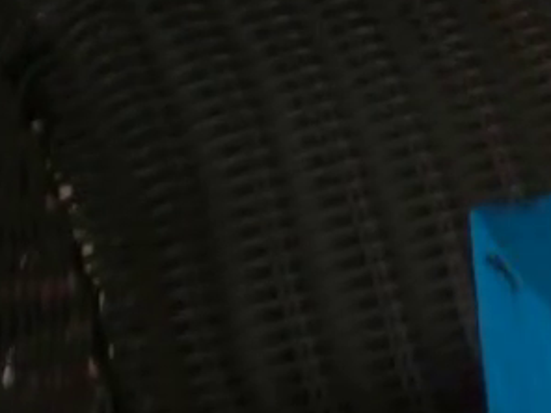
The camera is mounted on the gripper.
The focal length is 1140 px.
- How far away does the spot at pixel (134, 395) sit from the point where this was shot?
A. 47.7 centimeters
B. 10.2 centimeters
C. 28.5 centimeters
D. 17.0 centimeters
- C
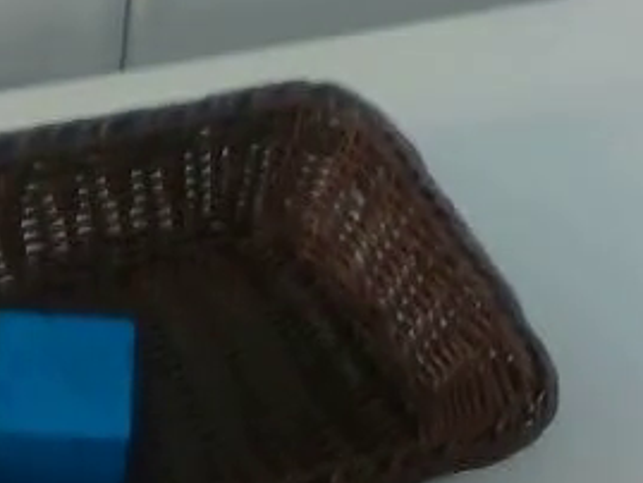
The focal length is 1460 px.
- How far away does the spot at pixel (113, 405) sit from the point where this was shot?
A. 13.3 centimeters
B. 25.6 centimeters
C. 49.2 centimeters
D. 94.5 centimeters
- C
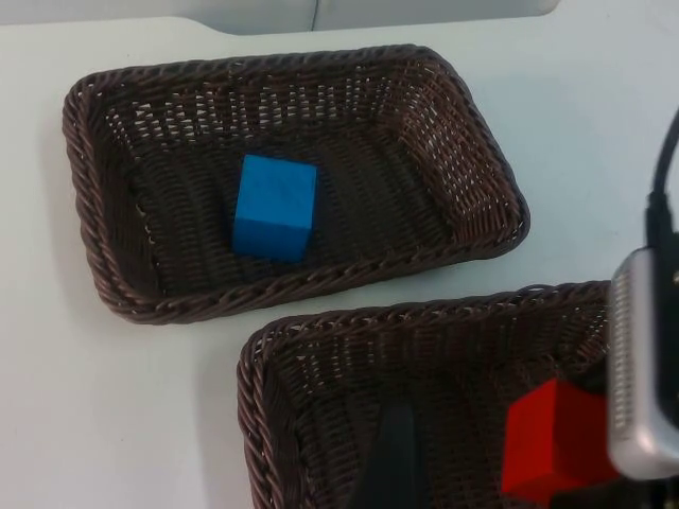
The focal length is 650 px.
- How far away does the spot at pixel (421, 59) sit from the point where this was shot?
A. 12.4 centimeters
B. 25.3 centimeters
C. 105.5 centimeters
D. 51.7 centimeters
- D
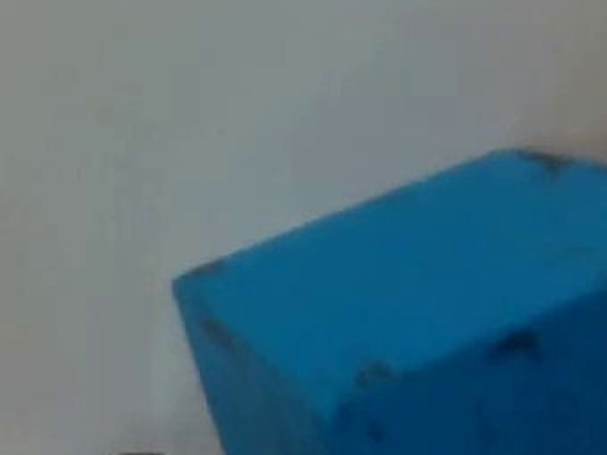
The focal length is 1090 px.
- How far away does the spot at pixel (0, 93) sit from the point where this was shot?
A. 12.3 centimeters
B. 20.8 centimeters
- A
